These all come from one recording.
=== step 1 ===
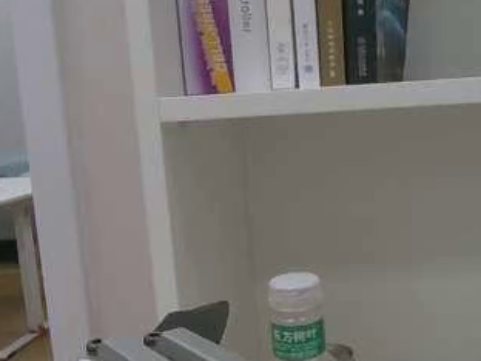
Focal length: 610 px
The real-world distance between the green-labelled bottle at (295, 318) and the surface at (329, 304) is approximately 0.265 metres.
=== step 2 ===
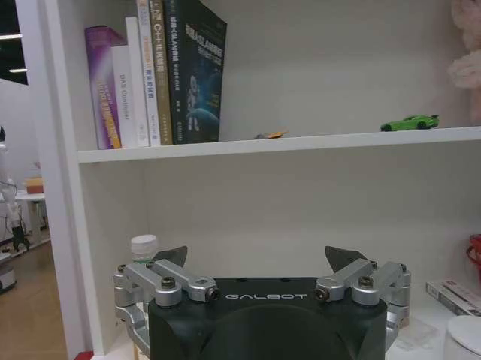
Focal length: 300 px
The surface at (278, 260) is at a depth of 0.701 metres.
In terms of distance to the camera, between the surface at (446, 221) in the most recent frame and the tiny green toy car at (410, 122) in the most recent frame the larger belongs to the surface at (446, 221) in the most recent frame.
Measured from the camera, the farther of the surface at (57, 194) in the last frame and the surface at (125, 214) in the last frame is the surface at (57, 194) in the last frame.
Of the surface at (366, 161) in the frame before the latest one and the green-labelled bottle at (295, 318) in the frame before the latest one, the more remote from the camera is the surface at (366, 161) in the frame before the latest one.
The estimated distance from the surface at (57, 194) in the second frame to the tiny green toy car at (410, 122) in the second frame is 0.773 metres.
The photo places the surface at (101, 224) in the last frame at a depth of 0.512 metres.
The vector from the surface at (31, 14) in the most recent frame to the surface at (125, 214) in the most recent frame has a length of 0.514 metres.
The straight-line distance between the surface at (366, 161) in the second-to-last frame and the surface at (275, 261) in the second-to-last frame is 0.158 metres.
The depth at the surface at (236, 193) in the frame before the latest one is 0.666 metres.
